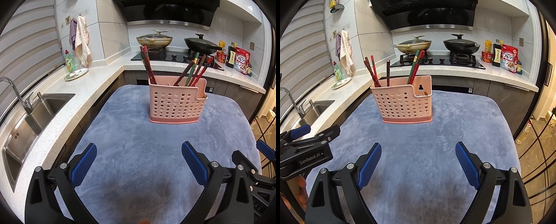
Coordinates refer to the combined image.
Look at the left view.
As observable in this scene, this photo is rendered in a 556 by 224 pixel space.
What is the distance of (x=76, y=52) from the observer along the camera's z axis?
60.6 cm

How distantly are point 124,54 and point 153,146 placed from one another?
960 millimetres

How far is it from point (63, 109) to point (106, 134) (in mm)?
223

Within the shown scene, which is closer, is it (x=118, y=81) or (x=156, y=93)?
(x=156, y=93)

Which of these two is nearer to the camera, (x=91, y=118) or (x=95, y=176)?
(x=95, y=176)

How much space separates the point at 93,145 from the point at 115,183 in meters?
0.184

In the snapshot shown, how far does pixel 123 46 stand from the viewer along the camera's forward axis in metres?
0.945

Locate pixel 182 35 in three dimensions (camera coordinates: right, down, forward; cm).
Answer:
(47.4, -82.7, 85.8)

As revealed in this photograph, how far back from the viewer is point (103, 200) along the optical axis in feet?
0.599

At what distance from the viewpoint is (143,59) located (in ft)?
0.873

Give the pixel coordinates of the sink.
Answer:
[34, 117]

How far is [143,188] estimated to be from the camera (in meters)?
0.205

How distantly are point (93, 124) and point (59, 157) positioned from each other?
0.603 ft

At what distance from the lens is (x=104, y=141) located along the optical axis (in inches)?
12.38

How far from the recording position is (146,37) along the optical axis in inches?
25.18

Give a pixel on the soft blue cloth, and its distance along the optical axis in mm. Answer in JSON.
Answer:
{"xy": [138, 138], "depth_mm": 317}

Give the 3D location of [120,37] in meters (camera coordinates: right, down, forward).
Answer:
(-0.171, -0.727, 0.844)

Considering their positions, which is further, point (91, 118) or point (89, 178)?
point (91, 118)

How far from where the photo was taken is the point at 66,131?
29.8 cm
